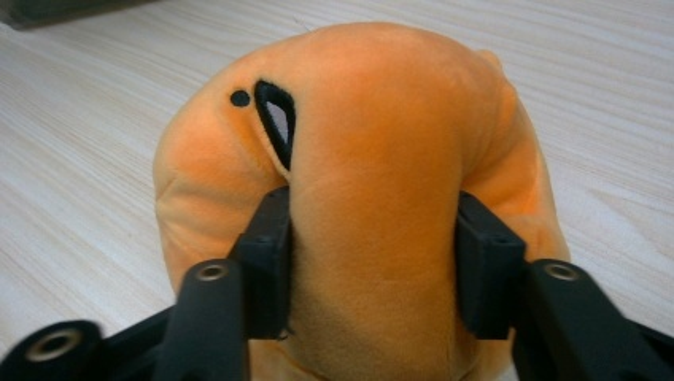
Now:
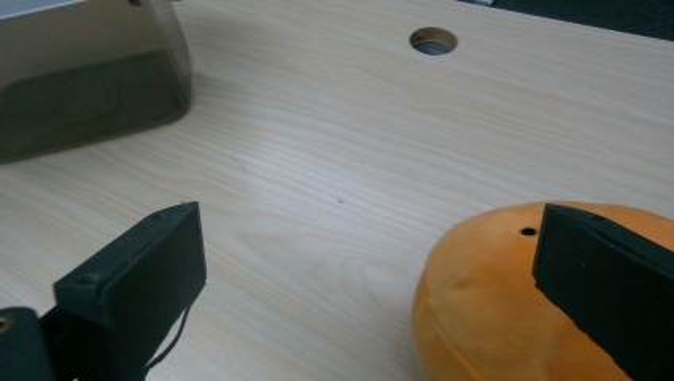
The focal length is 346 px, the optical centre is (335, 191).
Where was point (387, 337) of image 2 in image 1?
hidden
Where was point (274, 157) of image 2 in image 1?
[343, 18]
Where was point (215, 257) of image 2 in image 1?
hidden
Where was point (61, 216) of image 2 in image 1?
[105, 80]
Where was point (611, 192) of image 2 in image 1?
out of view
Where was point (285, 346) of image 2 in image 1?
hidden
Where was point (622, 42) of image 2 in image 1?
out of view
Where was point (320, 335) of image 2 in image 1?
hidden
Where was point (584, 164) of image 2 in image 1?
out of view
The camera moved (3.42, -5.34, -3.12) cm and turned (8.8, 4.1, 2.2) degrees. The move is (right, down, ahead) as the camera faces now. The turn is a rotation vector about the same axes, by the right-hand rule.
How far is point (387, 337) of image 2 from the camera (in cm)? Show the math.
In image 1: hidden, so can't triangulate
Depth ≈ 20.6 cm
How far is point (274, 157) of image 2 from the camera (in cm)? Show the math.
In image 1: (343, 18)
Lens distortion: small
With the camera's turn undone = (343, 18) rotated by (-8.8, -4.1, -2.2) degrees = (313, 80)
Shift in y = 80 - 157 = -77 px
Pixels from centre = 80 - 191 = -111 px
Depth = (focal length * move down - pixels from centre * move ahead) / shift = (346 * (-5.34) - (-111) * (-3.12)) / (-77) = (-1847.64 - 346.32) / (-77) = -2193.96 / (-77) = 28.5 cm
